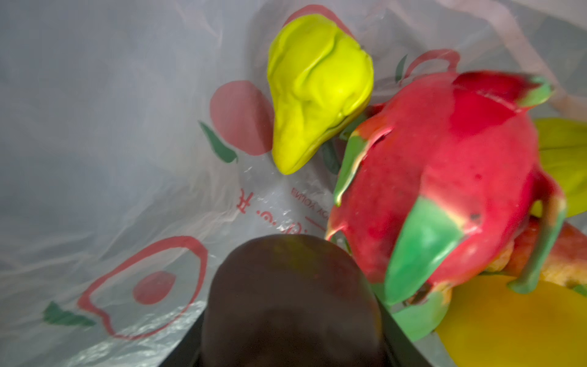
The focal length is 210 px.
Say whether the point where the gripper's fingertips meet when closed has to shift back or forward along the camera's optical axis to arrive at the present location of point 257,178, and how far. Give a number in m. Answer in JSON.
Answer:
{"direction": "forward", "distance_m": 0.067}

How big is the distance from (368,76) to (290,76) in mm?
44

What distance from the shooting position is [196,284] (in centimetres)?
16.6

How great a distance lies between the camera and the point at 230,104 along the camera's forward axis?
0.503 ft

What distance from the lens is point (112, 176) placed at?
5.99 inches

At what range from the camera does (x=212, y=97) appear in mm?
152

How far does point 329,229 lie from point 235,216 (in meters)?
0.076

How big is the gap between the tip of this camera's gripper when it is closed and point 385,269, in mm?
49

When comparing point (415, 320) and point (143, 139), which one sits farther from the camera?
point (143, 139)

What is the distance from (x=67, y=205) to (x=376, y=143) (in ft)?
0.715

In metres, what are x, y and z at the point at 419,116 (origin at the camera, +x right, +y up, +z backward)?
(0.062, 0.028, -0.099)

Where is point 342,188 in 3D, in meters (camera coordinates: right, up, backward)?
(0.030, -0.005, -0.118)

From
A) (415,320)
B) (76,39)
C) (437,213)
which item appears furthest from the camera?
(76,39)

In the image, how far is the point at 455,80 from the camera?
101 mm

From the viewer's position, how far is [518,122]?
0.089 meters

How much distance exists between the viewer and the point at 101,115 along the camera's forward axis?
14.7 cm

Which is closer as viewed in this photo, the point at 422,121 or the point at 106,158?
the point at 422,121

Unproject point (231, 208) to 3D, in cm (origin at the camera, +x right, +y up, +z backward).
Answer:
(-4.7, -2.2, -16.1)

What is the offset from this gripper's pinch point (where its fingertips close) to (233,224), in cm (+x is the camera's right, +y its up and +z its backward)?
(-4.5, 1.7, -6.8)

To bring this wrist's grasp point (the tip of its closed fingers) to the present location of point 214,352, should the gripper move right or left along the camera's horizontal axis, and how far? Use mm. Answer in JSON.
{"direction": "left", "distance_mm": 20}

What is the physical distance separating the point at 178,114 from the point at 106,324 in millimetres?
165

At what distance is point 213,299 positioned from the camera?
0.217 ft

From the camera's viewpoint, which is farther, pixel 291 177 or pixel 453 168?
pixel 291 177

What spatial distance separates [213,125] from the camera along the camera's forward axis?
6.06 inches

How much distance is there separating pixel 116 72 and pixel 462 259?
230mm

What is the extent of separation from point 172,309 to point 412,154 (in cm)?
20.1

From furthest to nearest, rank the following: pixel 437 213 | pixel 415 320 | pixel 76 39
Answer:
pixel 76 39
pixel 415 320
pixel 437 213
